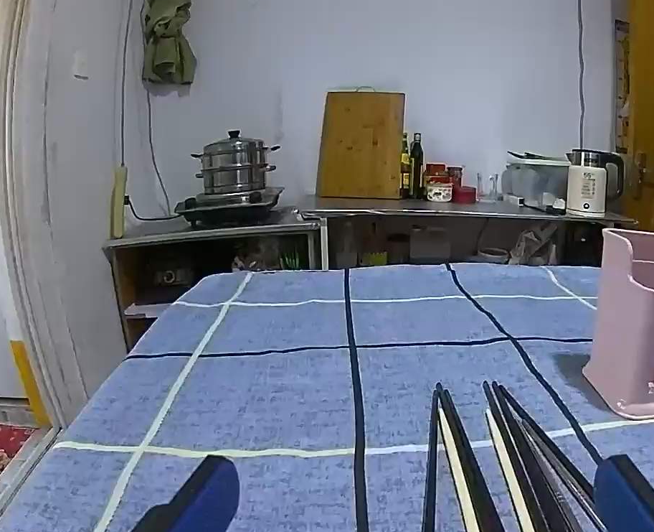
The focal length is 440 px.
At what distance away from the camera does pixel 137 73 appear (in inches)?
59.13

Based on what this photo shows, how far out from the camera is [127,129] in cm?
147.1

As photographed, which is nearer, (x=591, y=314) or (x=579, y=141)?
(x=591, y=314)

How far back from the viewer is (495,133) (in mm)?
1707

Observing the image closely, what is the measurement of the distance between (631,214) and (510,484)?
1594mm

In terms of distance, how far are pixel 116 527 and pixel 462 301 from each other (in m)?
0.474

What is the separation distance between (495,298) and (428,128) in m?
1.324

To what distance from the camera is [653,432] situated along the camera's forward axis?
0.248 meters

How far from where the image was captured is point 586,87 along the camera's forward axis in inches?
63.99

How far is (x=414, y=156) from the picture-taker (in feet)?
5.596

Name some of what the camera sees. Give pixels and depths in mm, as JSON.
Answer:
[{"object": "steel steamer pot", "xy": [234, 169], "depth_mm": 1468}, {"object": "tablecloth", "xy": [277, 385], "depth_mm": 371}, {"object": "wooden cutting board", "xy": [359, 143], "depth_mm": 1702}, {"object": "white kettle", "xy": [589, 184], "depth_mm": 1297}]

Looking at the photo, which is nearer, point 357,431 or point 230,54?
point 357,431

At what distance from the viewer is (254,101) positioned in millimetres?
1729

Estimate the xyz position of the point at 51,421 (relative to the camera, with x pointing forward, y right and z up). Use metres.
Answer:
(1.183, -0.935, -0.450)

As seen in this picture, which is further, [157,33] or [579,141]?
[579,141]

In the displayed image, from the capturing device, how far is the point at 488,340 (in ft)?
1.390

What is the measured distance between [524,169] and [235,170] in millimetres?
1065

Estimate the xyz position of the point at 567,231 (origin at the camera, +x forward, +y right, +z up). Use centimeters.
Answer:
(170.4, 102.2, 17.7)
